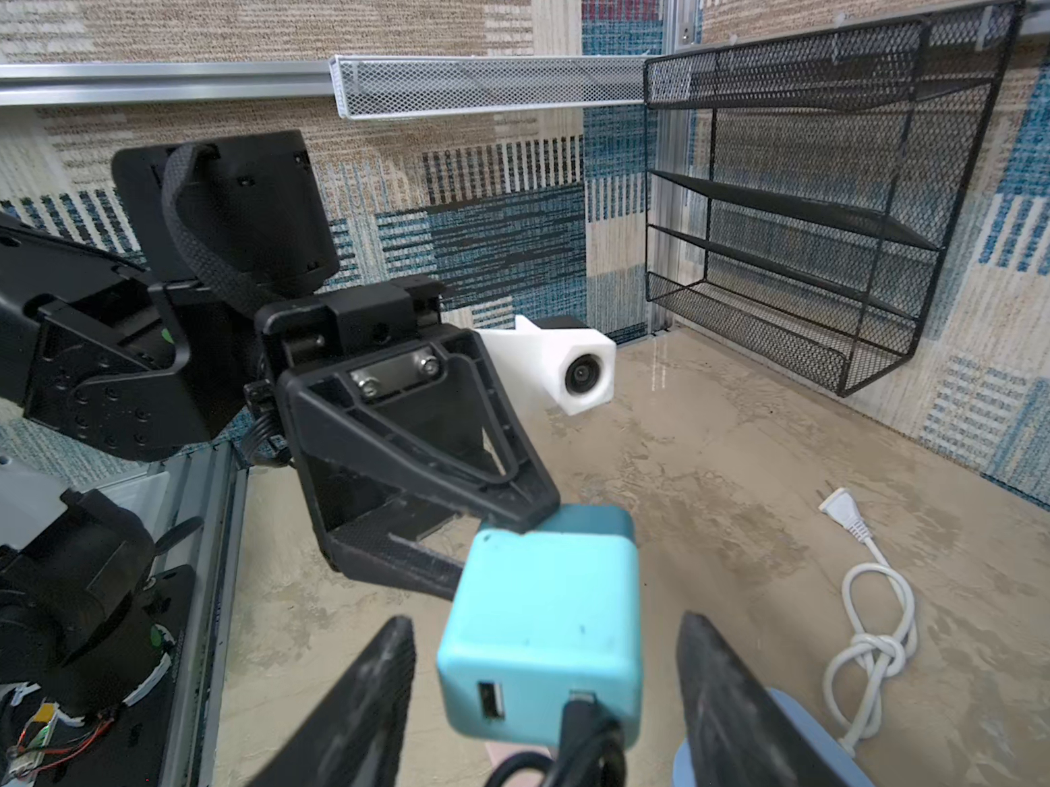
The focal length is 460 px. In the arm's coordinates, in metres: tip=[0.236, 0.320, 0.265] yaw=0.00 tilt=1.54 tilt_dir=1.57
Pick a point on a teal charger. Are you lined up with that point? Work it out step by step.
Teal charger: at (539, 647)
Where the gripper would land if lowered vertically: (542, 647)
Offset right in the image ≈ 0.000 m
Offset up in the image ≈ -0.004 m
Image right, in the arm's axes = (cos(yaw), sin(yaw)) = (cos(0.00), sin(0.00)) = (1.000, 0.000)
Image up, in the arm's axes = (-sin(yaw), cos(yaw)) = (0.000, 1.000)
Move = offset right × image right + offset up × image up = 0.000 × (1.000, 0.000) + (-0.004) × (0.000, 1.000) = (0.000, -0.004) m
Target = tip + move = (0.236, 0.320) + (0.000, -0.004) = (0.236, 0.316) m
Distance to move = √(0.000² + (-0.004)²) = 0.004 m
Lined up (within 0.02 m)? 0.004 < 0.02, so yes
